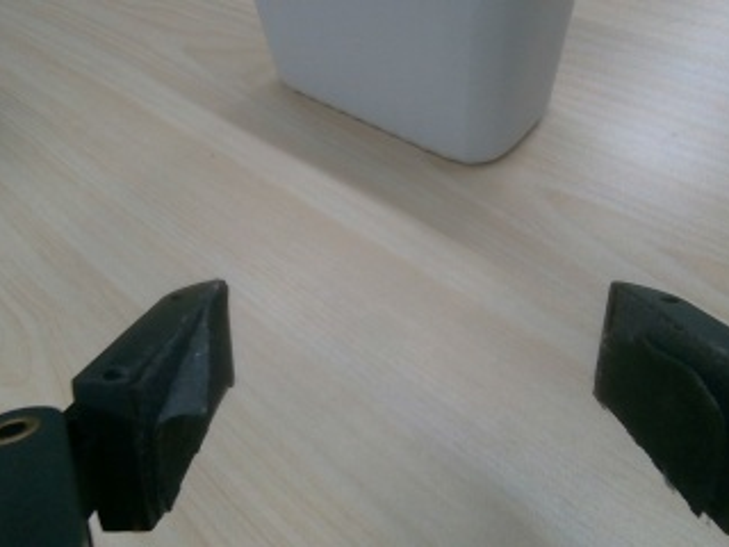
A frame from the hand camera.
**Question:** Let me know the depth of the holder at (422, 62). Answer in cm.
**Answer:** Approx. 19.2 cm.

**Question:** how far away is the spot at (208, 153) from the camera in this shot
Answer in cm.
**Answer:** Approx. 24.9 cm.

**Question:** If I'm looking through this camera, how far away is the spot at (500, 388), in cm?
**Answer:** Approx. 16.8 cm.

**Question:** How far away does the spot at (331, 172) sit from the point where this was shot, in cm?
**Answer:** Approx. 23.4 cm.

**Question:** Depth comparison between the spot at (620, 393) and the spot at (550, 92): which is farther?
**Answer:** The spot at (550, 92).

**Question:** Which sits further from the lens, the spot at (51, 311) or the spot at (249, 147)?
**Answer:** The spot at (249, 147).

